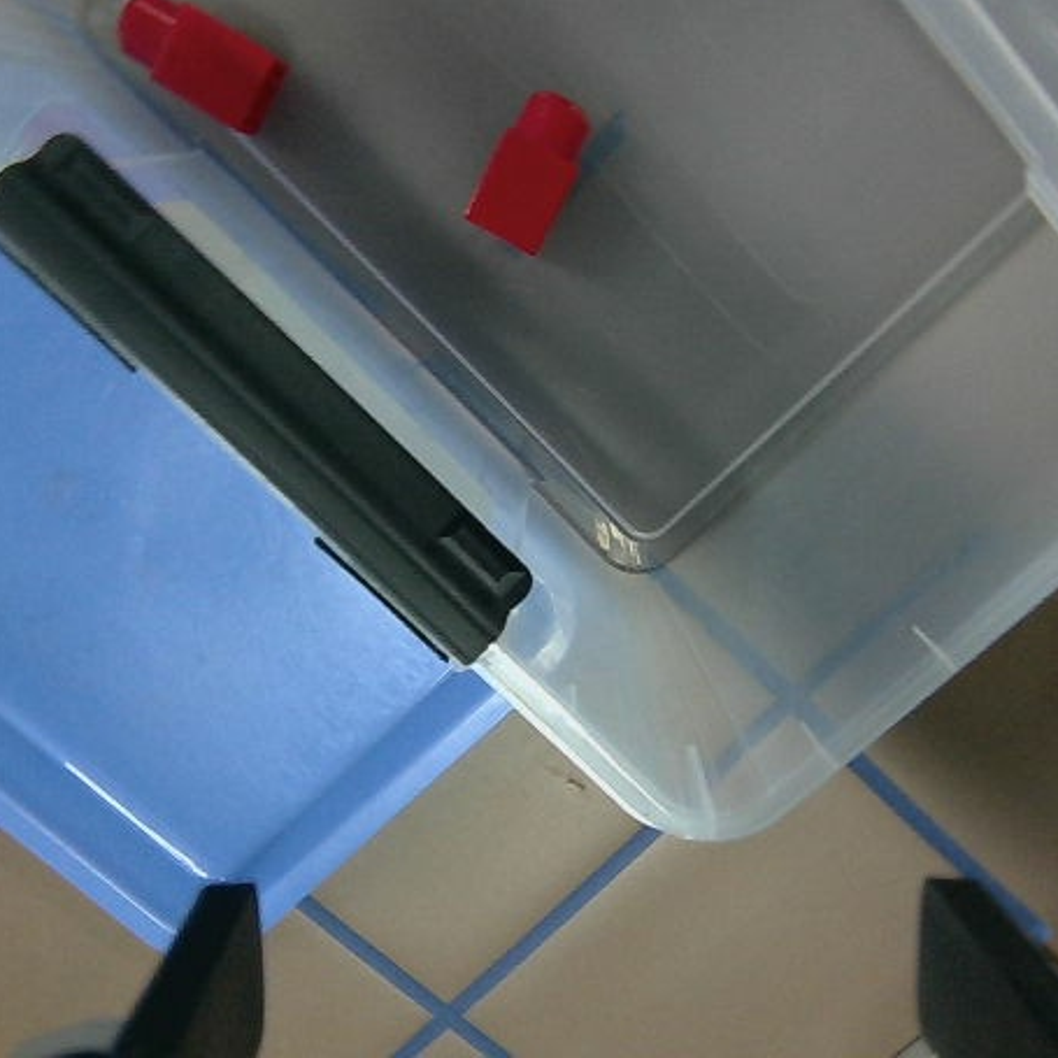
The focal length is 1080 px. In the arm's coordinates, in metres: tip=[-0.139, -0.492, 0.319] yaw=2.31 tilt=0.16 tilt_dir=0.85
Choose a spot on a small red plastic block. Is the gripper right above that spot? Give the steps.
Small red plastic block: pixel (210, 63)
Spot straight below the gripper: (528, 446)
Error right in the image ≈ -0.116 m
Error up in the image ≈ 0.152 m
Image right, in the arm's axes = (cos(yaw), sin(yaw)) = (cos(2.31), sin(2.31)) = (-0.674, 0.739)
Image up, in the arm's axes = (-sin(yaw), cos(yaw)) = (-0.739, -0.674)
Move = error right * image right + error up * image up = -0.116 * (-0.674, 0.739) + 0.152 * (-0.739, -0.674) = (-0.034, -0.188) m
Target = tip + move = (-0.139, -0.492) + (-0.034, -0.188) = (-0.173, -0.680) m
Length of the move = sqrt((-0.034)^2 + (-0.188)^2) = 0.191 m
Lined up (within 0.02 m)? 0.191 >= 0.02, so no
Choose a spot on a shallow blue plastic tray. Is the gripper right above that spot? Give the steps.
Shallow blue plastic tray: pixel (24, 563)
Spot straight below the gripper: (528, 446)
Error right in the image ≈ -0.225 m
Error up in the image ≈ -0.051 m
Image right, in the arm's axes = (cos(yaw), sin(yaw)) = (cos(2.31), sin(2.31)) = (-0.674, 0.739)
Image up, in the arm's axes = (-sin(yaw), cos(yaw)) = (-0.739, -0.674)
Move = error right * image right + error up * image up = -0.225 * (-0.674, 0.739) + (-0.051) * (-0.739, -0.674) = (0.189, -0.132) m
Target = tip + move = (-0.139, -0.492) + (0.189, -0.132) = (0.050, -0.624) m
Length of the move = sqrt(0.189^2 + (-0.132)^2) = 0.231 m
Lined up (within 0.02 m)? 0.231 >= 0.02, so no
